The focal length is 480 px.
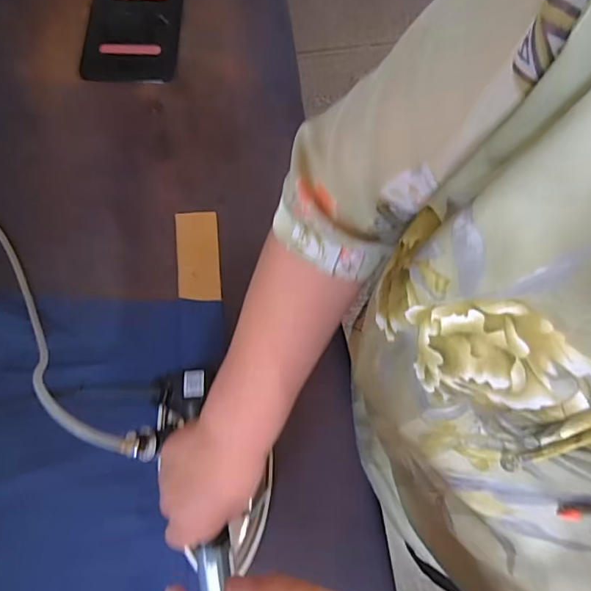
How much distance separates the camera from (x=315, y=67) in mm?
1632

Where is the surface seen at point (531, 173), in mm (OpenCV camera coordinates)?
(91, -48, 196)

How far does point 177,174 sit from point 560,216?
535 mm

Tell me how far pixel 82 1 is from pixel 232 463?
30.26 inches

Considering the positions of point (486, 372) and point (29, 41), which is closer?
point (486, 372)

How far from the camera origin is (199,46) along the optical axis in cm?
72.0

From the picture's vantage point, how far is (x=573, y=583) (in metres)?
0.221

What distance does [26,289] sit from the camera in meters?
0.593

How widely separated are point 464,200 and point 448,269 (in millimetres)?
38

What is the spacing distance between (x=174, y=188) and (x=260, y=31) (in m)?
0.303

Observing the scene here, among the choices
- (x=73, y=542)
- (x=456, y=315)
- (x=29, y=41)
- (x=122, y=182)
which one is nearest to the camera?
(x=456, y=315)

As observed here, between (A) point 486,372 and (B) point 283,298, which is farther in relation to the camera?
(B) point 283,298

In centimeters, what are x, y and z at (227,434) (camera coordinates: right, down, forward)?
(-5.5, 11.0, 38.9)

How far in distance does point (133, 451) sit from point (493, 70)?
415mm

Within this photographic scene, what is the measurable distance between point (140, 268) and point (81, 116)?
0.806 feet

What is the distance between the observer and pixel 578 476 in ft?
0.735

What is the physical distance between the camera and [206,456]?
389 mm

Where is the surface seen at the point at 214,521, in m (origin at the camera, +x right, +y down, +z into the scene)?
(-0.069, 0.186, 0.407)

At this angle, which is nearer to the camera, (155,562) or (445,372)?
(445,372)

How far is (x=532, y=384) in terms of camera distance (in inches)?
8.41

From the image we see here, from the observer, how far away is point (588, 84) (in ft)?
0.608

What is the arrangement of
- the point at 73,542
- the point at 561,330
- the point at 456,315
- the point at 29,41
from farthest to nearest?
1. the point at 29,41
2. the point at 73,542
3. the point at 456,315
4. the point at 561,330

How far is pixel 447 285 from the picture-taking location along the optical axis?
243 millimetres
